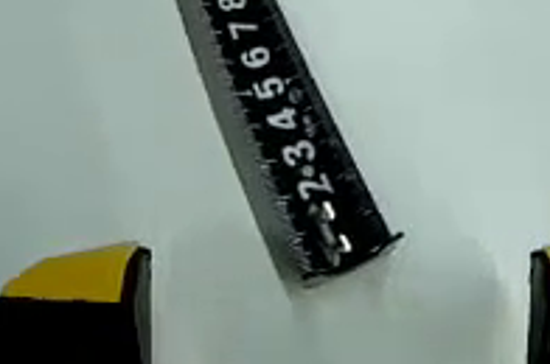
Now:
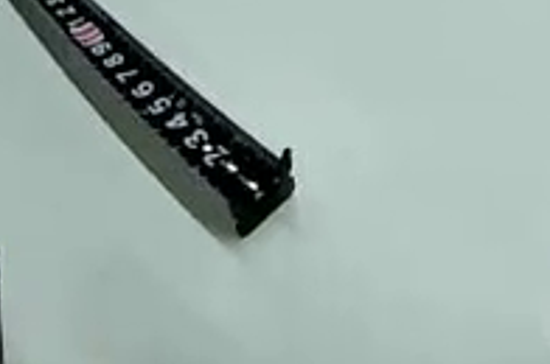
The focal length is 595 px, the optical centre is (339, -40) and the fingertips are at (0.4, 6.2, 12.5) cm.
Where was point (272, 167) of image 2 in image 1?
[374, 230]
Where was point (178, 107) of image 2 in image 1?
[289, 100]
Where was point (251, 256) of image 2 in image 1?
[312, 308]
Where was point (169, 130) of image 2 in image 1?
[270, 129]
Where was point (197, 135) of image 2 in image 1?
[301, 149]
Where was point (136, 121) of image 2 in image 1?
[232, 101]
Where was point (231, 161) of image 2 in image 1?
[331, 202]
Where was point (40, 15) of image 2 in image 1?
out of view
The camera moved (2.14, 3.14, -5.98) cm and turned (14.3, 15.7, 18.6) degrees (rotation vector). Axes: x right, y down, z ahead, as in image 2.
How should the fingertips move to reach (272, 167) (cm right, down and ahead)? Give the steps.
In image 1: (374, 230)
Lens distortion: noticeable, but triangulation still works here
Without the rotation = (374, 230) rotated by (-14.3, -15.7, -18.6) degrees = (330, 432)
Disparity in y = 432 - 167 = 265 px
Pixels from centre = 432 - (-40) = 472 px
Depth = (focal length × move down - pixels from centre × move ahead) / disparity = (595 × 3.14 - 472 × (-5.98)) / 265 = (1868.3 - (-2822.56)) / 265 = 4690.86 / 265 = 17.7 cm
Right of the camera ≈ -2.1 cm
Down from the camera ≈ 6.5 cm
Offset = (right, down, depth) - fingertips = (-2.1, 6.5, 17.7) - (0.4, 6.2, 12.5) = (-2.5, 0.3, 5.2) cm
If I closed now, would that point be between the fingertips? no
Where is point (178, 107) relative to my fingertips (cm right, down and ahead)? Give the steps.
In image 1: (289, 100)
Lens distortion: small
Without the rotation = (289, 100) rotated by (-14.3, -15.7, -18.6) degrees = (188, 321)
Disparity in y = 321 - 107 = 214 px
Pixels from centre = 321 - (-40) = 361 px
Depth = (focal length × move down - pixels from centre × move ahead) / disparity = (595 × 3.14 - 361 × (-5.98)) / 214 = (1868.3 - (-2158.78)) / 214 = 4027.08 / 214 = 18.8 cm
Right of the camera ≈ -5.4 cm
Down from the camera ≈ 4.9 cm
Offset = (right, down, depth) - fingertips = (-5.4, 4.9, 18.8) - (0.4, 6.2, 12.5) = (-5.8, -1.3, 6.3) cm
If I closed now, would that point be between the fingertips? no
